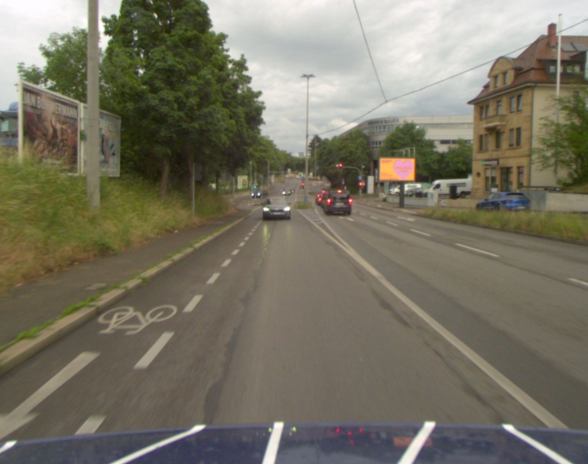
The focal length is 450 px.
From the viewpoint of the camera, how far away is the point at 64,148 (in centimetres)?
1533

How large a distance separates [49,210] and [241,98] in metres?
21.9

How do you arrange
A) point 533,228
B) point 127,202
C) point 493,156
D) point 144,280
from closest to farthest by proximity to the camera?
1. point 144,280
2. point 127,202
3. point 533,228
4. point 493,156

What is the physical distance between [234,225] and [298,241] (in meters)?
7.27

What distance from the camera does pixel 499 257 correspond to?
40.0 feet

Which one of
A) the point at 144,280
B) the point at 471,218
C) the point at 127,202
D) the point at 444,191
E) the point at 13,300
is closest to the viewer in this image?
the point at 13,300

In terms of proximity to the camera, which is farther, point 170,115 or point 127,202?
point 170,115

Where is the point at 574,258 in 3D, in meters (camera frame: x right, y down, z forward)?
(7.34, 0.64, 12.14)

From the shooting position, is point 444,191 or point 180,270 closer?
point 180,270

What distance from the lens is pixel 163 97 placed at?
18.7 metres

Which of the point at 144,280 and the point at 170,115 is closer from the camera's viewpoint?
the point at 144,280

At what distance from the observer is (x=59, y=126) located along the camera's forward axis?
14.9 m

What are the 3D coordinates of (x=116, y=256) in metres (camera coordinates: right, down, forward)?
(-4.29, 0.57, 10.61)

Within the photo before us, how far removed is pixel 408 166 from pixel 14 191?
47.4 metres

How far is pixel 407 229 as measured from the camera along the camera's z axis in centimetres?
2171

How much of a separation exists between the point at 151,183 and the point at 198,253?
12.9m

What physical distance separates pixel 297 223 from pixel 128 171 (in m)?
9.69

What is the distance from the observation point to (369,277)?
9182 mm

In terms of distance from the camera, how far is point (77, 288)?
25.0 ft

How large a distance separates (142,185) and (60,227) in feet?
35.6

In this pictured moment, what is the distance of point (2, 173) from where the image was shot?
11272mm

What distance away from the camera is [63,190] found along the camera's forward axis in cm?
1215

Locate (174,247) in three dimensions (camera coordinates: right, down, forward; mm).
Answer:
(-3656, 446, 13458)
